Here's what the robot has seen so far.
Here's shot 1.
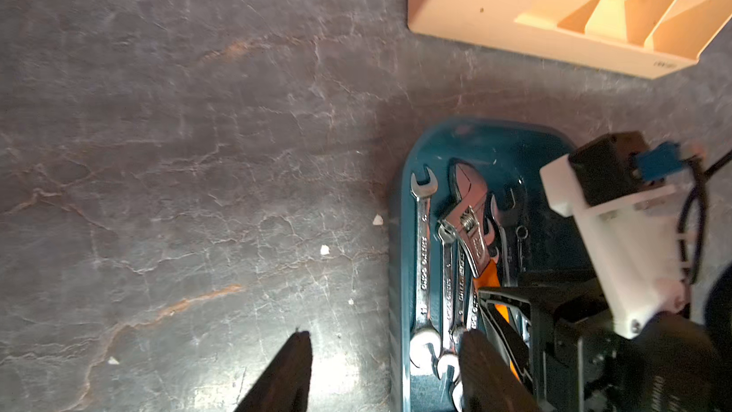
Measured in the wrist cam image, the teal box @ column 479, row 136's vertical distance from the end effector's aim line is 0.5 centimetres up.
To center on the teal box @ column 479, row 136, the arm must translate right.
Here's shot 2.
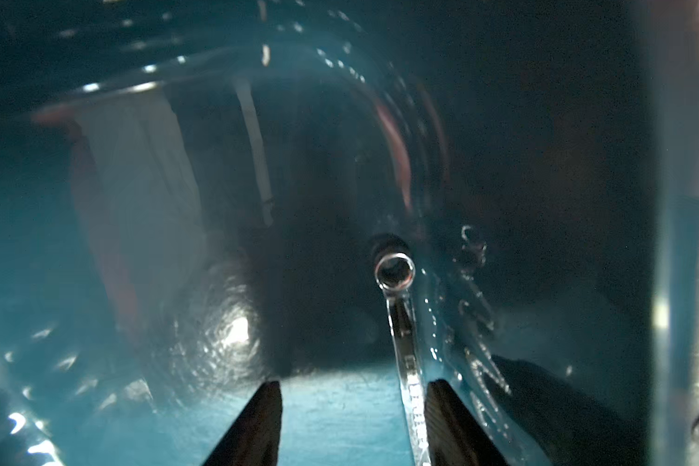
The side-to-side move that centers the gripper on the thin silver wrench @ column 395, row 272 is 1.3 centimetres right.
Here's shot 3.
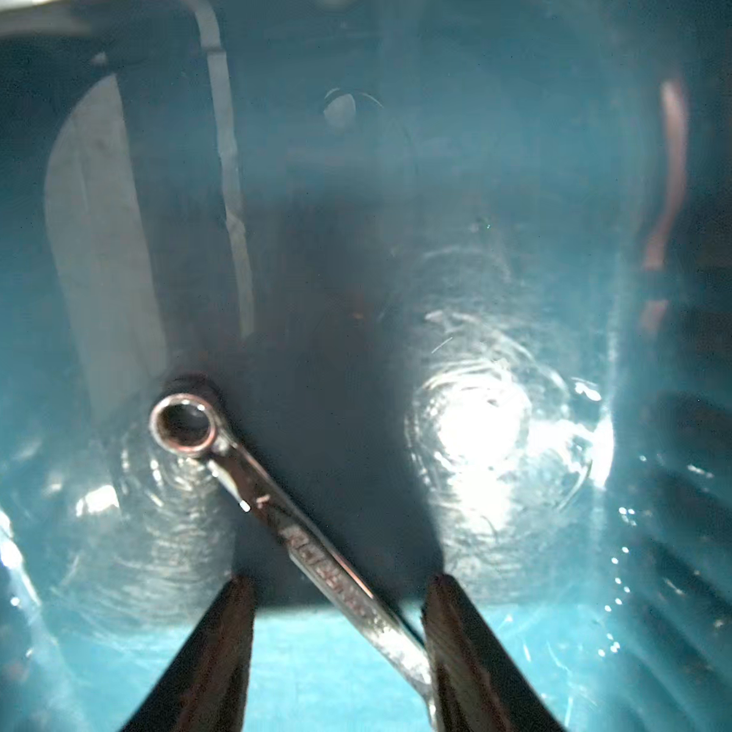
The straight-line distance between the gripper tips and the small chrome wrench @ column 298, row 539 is 1.8 centimetres.
